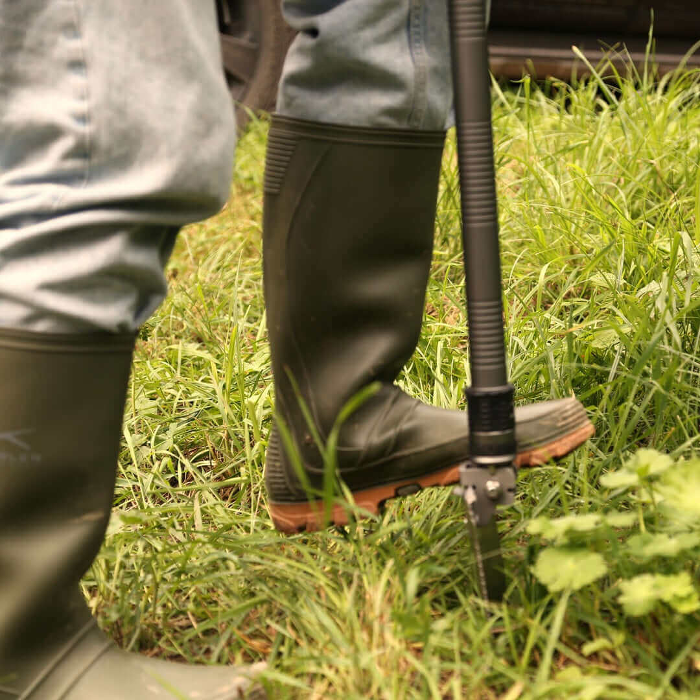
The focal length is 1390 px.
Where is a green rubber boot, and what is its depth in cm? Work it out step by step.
Location: (361, 317)
Edges: (325, 124), (395, 494)
Span in pixels = √((395 − 325)² + (494 − 124)²) = 377 px
Physical span ≈ 33.8 cm
Depth = focal length × physical span / span in pixels = 1390 × 33.8 / 377 = 124.6 cm
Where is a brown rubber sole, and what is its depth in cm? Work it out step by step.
Location: (407, 487)
Edges: (275, 524), (594, 431)
Span in pixels = √((594 − 275)² + (524 − 431)²) = 332 px
Physical span ≈ 30.1 cm
Depth = focal length × physical span / span in pixels = 1390 × 30.1 / 332 = 126.0 cm
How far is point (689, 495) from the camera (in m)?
1.104
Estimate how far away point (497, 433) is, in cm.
115.8
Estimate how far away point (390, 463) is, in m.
1.259
